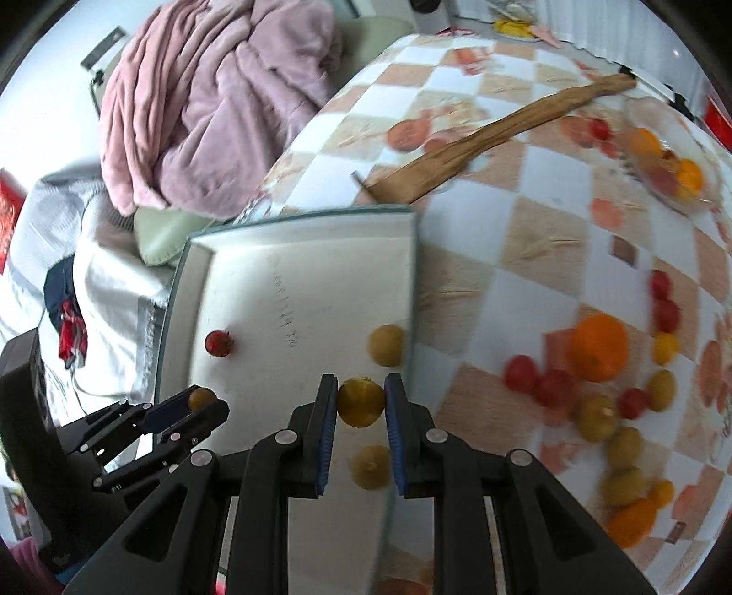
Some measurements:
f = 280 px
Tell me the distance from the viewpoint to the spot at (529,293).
around 15.5 cm
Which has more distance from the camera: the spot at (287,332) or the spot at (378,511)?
the spot at (287,332)
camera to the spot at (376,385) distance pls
around 11.6 cm
